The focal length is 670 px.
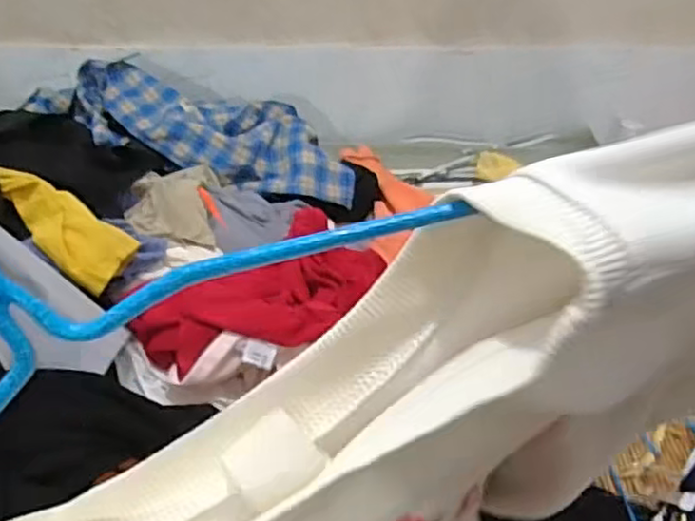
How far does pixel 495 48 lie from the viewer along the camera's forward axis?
5.087 ft

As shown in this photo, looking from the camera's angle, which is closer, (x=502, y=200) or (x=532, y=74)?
(x=502, y=200)

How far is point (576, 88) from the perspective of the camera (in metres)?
1.597

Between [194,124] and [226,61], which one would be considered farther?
[226,61]

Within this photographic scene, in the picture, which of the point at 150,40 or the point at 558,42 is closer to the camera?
the point at 150,40

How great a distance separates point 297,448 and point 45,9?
4.697 ft

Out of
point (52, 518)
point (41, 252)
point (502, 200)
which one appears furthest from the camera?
point (41, 252)

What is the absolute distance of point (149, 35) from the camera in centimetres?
138.7

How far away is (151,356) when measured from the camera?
706 mm

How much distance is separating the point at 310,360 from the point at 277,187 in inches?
37.27

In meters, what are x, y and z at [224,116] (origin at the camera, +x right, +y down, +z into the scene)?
(-0.232, -0.272, 1.259)

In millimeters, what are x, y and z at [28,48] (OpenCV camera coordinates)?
(-686, -457, 1408)

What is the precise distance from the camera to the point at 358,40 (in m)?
1.479

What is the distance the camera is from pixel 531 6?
1499 millimetres

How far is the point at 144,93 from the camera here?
126.3cm

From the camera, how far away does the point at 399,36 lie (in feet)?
4.915

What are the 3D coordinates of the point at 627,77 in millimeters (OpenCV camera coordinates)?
(631, -414, 1565)

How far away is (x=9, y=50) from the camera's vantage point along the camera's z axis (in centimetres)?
141.1

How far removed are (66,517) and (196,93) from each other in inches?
51.70

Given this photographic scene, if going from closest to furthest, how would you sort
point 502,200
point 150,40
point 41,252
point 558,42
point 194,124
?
point 502,200 < point 41,252 < point 194,124 < point 150,40 < point 558,42

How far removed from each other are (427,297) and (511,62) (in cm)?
145.9

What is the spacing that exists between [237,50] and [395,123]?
40.7 centimetres

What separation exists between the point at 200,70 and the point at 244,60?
0.323 ft
